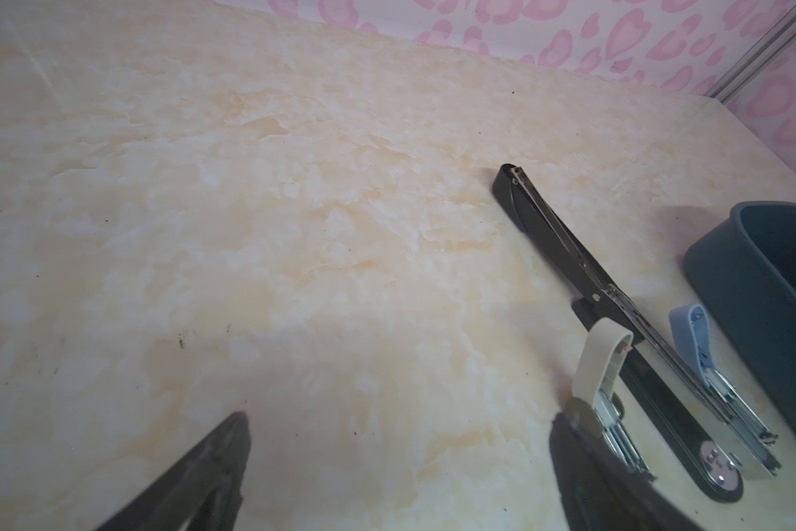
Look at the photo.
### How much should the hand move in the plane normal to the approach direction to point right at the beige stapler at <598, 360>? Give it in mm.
131 millimeters to the right, 60 millimeters down

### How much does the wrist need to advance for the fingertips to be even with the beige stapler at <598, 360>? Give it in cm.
8.7 centimeters

